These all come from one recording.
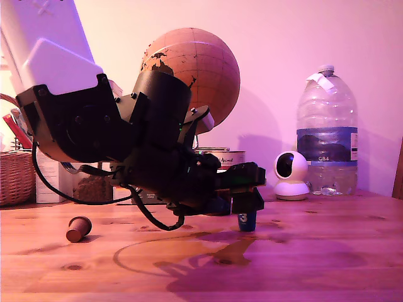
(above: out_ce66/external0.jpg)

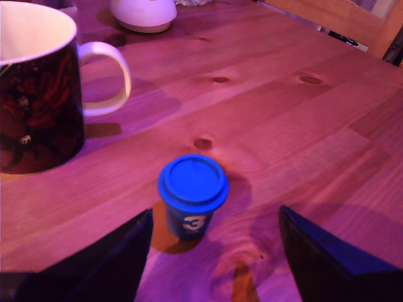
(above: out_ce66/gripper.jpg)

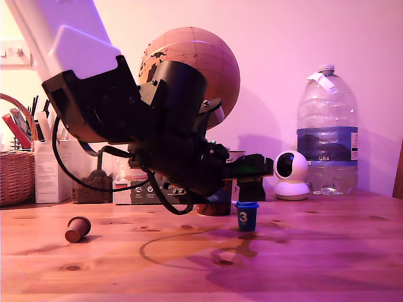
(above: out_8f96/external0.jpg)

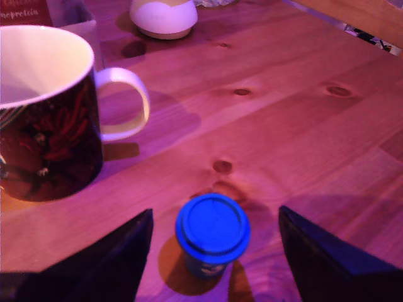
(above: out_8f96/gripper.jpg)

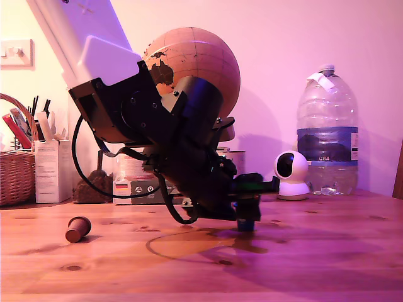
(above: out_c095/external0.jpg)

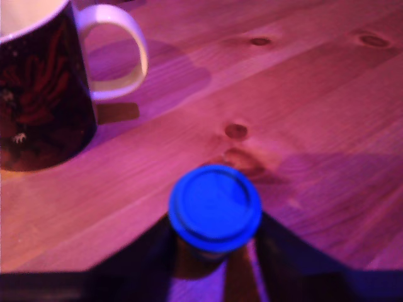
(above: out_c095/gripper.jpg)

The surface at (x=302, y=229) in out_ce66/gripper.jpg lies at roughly 0.105 metres from the camera.
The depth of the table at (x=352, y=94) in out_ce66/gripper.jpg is 0.314 metres.
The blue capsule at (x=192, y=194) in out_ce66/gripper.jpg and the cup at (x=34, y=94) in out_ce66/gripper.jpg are 0.096 metres apart.
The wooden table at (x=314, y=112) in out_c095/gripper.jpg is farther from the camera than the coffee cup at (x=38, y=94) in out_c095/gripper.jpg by 0.078 metres.
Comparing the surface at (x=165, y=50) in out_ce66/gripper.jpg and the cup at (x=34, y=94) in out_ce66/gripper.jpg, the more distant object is the surface at (x=165, y=50) in out_ce66/gripper.jpg.
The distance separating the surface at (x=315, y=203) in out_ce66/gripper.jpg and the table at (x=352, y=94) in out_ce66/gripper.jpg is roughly 0.177 metres.
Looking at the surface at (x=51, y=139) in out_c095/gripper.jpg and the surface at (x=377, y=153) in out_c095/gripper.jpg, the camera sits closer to the surface at (x=51, y=139) in out_c095/gripper.jpg.
